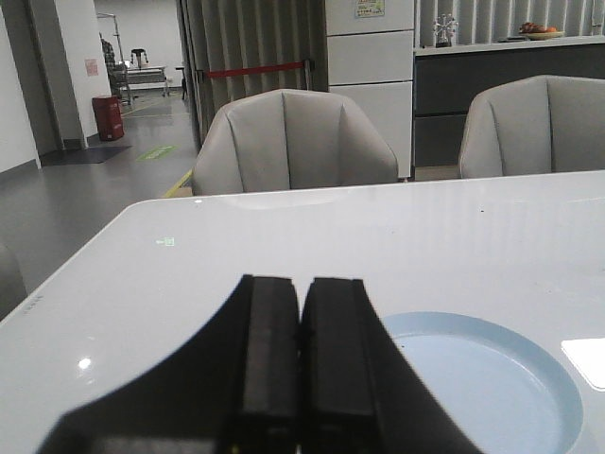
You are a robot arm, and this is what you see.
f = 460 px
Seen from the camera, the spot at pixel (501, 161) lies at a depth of 104 cm.
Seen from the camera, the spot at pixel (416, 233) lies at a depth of 67 cm.
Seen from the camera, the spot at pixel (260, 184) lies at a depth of 115 cm.
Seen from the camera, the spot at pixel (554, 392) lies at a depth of 36 cm.
